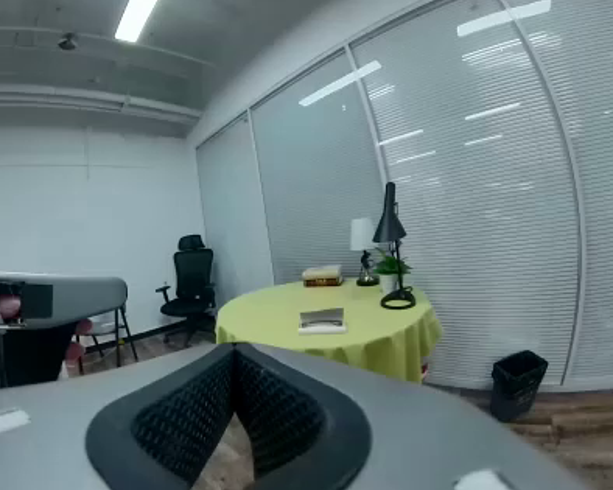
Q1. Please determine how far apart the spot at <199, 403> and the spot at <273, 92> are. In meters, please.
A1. 2.36 m

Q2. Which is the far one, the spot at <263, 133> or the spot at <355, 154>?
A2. The spot at <263, 133>

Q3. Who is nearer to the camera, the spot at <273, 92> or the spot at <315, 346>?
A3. The spot at <315, 346>

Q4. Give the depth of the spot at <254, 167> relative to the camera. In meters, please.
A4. 2.19 m

